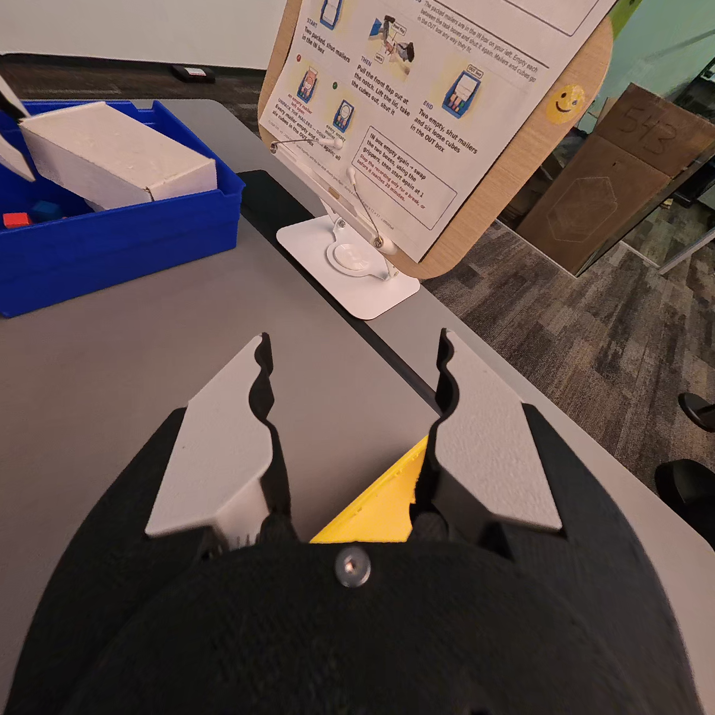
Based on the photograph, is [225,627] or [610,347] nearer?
[225,627]

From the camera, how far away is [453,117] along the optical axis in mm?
275

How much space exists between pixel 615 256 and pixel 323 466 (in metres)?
3.545

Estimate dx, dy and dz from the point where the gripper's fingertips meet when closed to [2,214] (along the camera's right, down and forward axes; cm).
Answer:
(-44.9, -16.8, 22.7)

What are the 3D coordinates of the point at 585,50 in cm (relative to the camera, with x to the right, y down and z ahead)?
(16.9, -22.7, 22.2)

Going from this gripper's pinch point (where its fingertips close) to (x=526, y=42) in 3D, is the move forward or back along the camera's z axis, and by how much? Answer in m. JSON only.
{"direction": "forward", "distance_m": 0.083}

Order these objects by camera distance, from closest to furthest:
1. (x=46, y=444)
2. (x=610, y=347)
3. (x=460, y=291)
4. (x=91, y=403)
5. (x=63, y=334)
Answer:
(x=46, y=444) → (x=91, y=403) → (x=63, y=334) → (x=460, y=291) → (x=610, y=347)

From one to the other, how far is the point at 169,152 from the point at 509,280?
2078 millimetres

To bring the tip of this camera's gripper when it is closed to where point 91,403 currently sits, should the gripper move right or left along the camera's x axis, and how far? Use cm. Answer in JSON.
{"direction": "left", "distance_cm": 25.7}

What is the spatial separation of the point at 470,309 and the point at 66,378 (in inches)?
67.88

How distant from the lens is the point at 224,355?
0.359 meters

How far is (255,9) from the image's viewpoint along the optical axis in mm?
2370

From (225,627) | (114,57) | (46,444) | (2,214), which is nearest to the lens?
(225,627)

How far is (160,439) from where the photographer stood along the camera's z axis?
0.078 metres

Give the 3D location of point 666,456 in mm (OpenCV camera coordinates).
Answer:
(1549, 497, 1503)

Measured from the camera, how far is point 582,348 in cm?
180.7

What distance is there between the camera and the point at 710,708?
301mm

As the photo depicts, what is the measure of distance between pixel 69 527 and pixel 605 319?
2.702 meters

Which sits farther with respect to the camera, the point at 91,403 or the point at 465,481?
the point at 91,403

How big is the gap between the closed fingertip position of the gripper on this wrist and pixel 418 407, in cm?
27.0

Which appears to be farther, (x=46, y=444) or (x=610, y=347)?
(x=610, y=347)

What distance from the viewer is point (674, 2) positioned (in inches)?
159.91

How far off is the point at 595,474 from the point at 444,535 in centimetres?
49.8

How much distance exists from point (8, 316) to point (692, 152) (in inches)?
108.54

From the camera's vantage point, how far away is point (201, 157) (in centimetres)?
37.0

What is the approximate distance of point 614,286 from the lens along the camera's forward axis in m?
2.398

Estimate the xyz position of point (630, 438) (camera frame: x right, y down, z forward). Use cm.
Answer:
(136.5, 40.3, 150.1)
